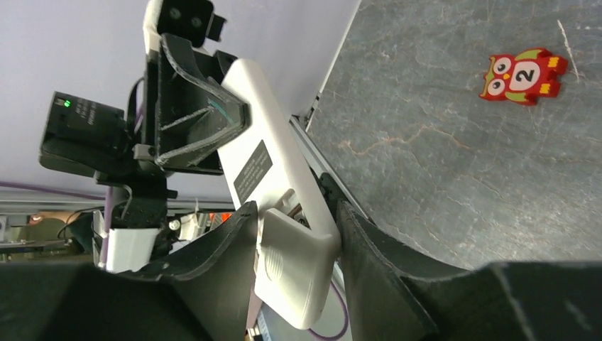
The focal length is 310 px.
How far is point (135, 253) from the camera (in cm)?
40.0
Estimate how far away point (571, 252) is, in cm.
28.5
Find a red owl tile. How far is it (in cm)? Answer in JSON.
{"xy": [521, 81], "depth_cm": 31.5}
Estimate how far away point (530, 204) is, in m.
0.316
